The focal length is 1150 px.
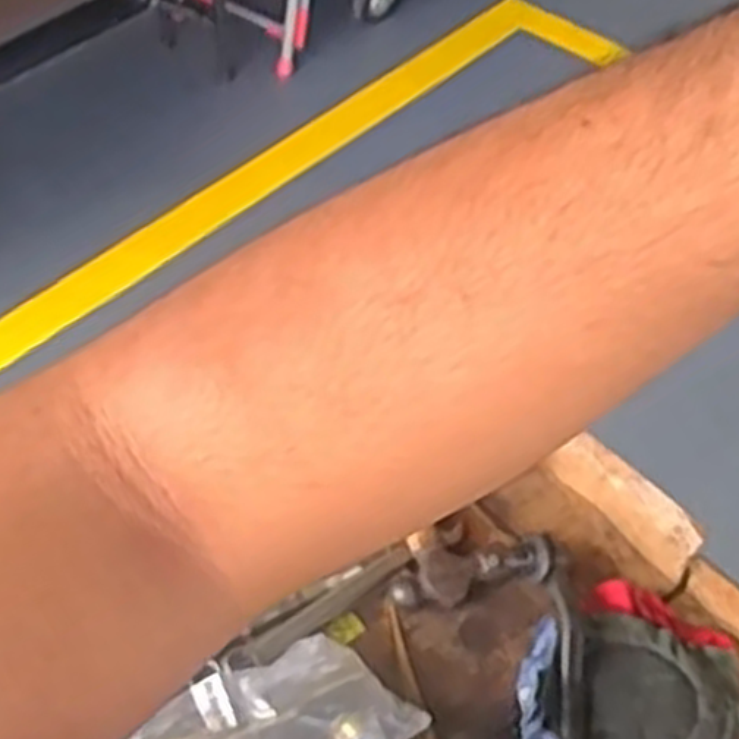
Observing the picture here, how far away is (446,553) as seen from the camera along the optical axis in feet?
2.861

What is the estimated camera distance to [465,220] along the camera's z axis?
0.269 m

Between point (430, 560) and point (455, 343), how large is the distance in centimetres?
62.4

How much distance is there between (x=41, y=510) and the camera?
0.268m

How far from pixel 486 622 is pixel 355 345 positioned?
24.84 inches

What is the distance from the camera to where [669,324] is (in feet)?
0.892

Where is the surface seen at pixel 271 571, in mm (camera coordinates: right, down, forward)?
(-26, 53, 298)

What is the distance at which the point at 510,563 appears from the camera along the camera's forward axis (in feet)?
2.836

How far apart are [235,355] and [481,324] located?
0.059m

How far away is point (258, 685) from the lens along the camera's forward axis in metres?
0.763

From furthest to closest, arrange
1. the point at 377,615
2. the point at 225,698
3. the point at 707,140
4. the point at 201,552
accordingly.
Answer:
1. the point at 377,615
2. the point at 225,698
3. the point at 201,552
4. the point at 707,140

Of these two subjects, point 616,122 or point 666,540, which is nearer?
point 616,122

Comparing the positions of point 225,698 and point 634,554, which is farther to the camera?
point 634,554

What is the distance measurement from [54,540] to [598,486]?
27.32 inches

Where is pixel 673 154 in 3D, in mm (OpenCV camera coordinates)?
(66, -46, 259)

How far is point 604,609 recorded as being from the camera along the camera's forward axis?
0.853 meters

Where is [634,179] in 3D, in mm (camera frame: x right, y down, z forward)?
(58, -41, 260)

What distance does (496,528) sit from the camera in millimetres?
910

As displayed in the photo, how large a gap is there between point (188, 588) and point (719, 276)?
14.7cm

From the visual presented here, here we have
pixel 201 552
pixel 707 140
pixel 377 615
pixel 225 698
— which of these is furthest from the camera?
pixel 377 615

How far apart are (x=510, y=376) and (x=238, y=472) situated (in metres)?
0.070

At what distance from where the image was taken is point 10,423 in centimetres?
28.3

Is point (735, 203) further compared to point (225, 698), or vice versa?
point (225, 698)
